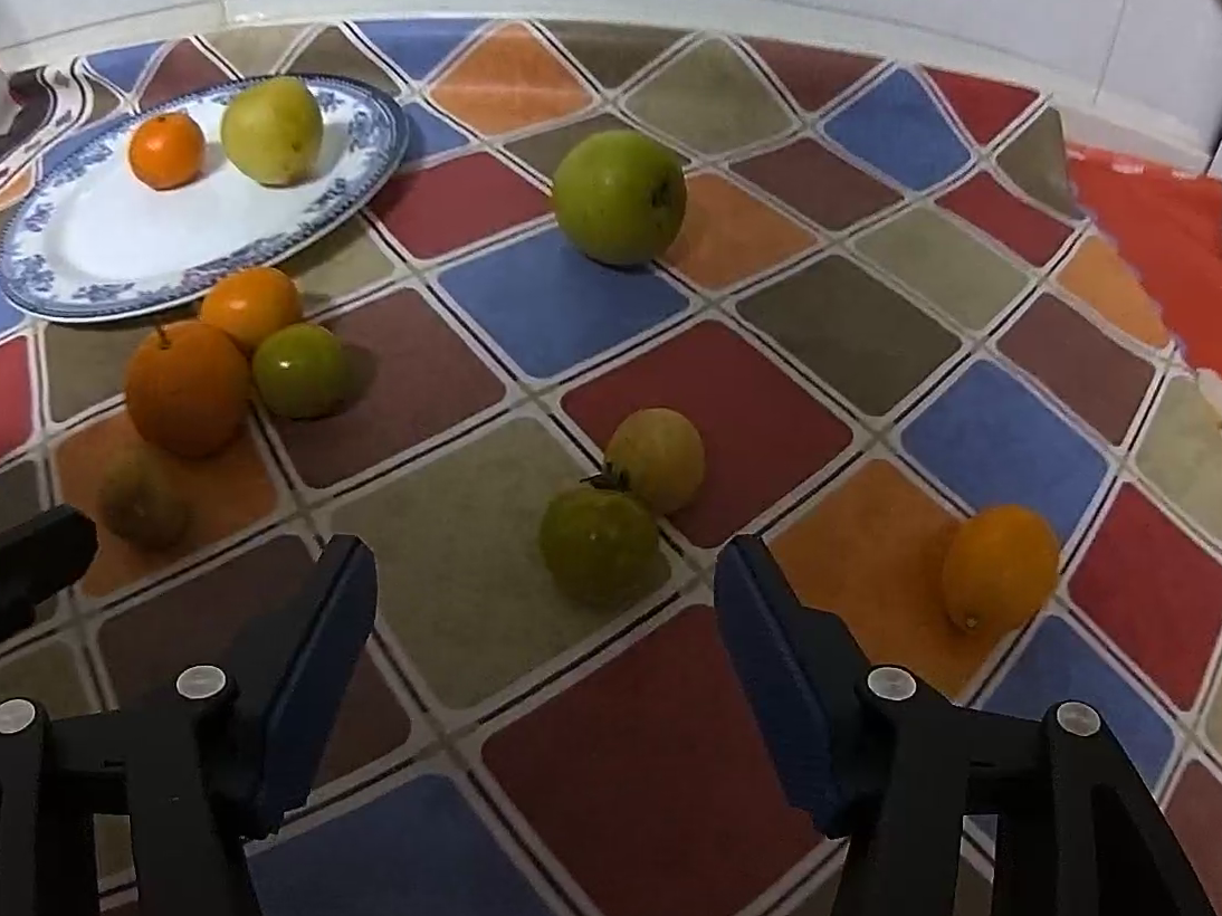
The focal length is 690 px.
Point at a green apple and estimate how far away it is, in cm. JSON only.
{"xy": [619, 184], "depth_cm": 23.0}
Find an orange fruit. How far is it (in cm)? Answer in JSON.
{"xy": [184, 375], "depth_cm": 17.6}
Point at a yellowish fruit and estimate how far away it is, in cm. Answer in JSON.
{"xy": [1003, 557], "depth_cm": 13.9}
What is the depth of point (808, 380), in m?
0.216
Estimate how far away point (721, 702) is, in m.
0.144
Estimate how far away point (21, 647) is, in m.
0.141
